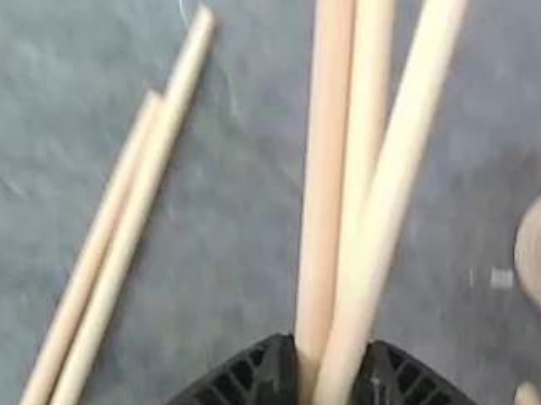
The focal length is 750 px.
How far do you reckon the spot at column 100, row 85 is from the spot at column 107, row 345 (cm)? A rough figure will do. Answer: about 8 cm
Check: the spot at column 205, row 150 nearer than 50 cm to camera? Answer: yes
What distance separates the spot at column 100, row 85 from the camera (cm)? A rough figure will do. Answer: about 23 cm
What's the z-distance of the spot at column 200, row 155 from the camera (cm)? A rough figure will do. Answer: about 23 cm
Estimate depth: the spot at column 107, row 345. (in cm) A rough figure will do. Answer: about 22 cm
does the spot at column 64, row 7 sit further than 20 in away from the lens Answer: no
